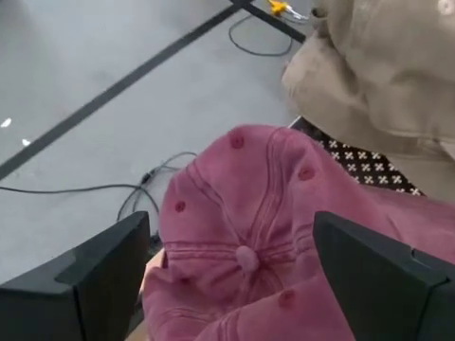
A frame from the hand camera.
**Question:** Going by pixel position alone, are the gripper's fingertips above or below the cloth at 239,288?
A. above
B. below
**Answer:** A

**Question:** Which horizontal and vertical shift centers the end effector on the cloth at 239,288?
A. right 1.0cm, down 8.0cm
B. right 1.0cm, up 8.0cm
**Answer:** A

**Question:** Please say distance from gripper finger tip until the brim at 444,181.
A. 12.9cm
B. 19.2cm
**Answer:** B

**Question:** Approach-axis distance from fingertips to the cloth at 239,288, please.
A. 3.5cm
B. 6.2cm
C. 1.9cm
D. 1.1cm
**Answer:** B

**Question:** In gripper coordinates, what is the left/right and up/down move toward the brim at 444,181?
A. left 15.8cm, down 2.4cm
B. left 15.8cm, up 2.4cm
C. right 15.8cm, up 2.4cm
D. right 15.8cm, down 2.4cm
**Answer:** D

